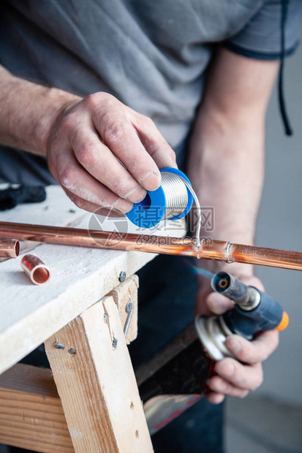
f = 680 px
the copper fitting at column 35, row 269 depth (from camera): 54 cm
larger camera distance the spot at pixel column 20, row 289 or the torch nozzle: the torch nozzle
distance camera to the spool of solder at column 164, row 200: 58 cm
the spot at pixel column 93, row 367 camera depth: 54 cm
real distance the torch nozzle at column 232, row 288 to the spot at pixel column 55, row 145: 21 cm
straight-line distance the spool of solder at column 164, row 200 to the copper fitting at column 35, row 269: 13 cm
